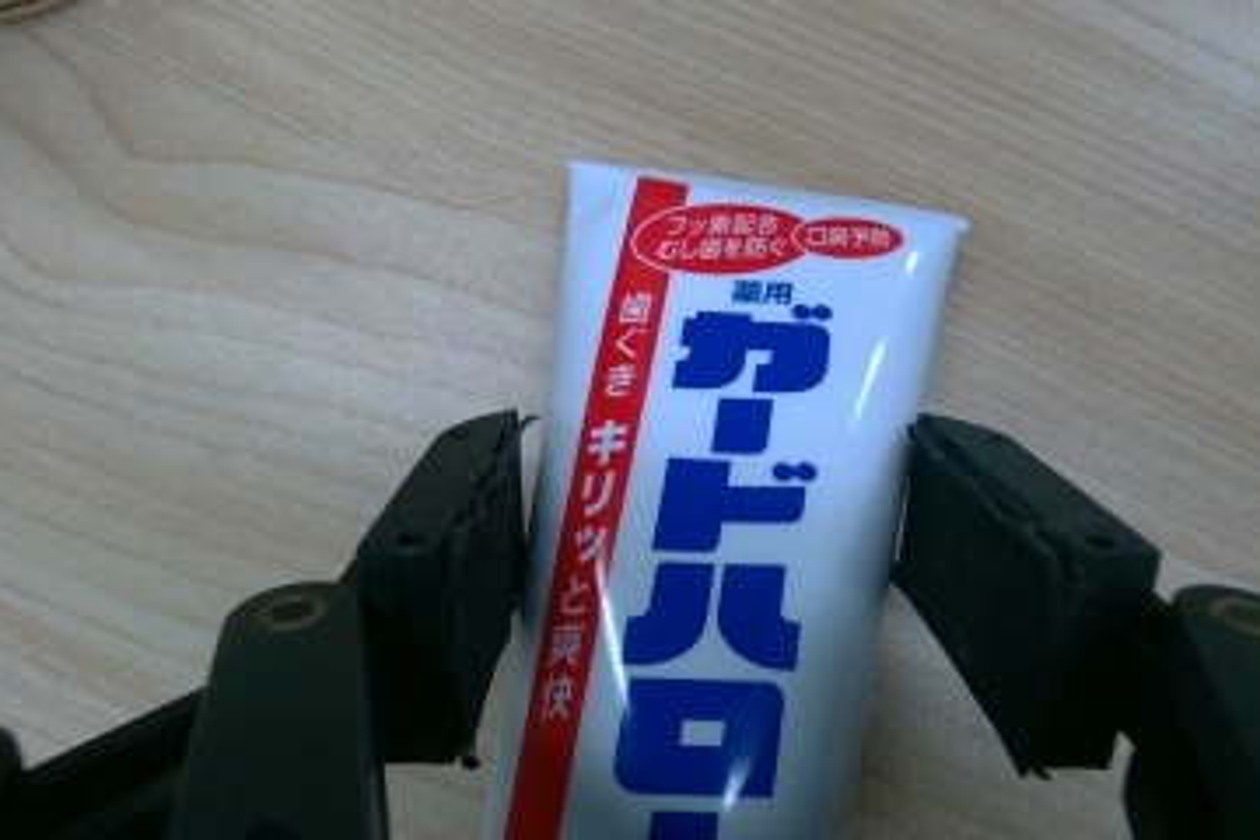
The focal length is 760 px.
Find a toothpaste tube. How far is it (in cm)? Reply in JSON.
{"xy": [757, 292], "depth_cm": 10.3}
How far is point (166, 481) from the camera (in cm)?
11.8
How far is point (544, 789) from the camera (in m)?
0.073
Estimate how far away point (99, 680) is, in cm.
11.2
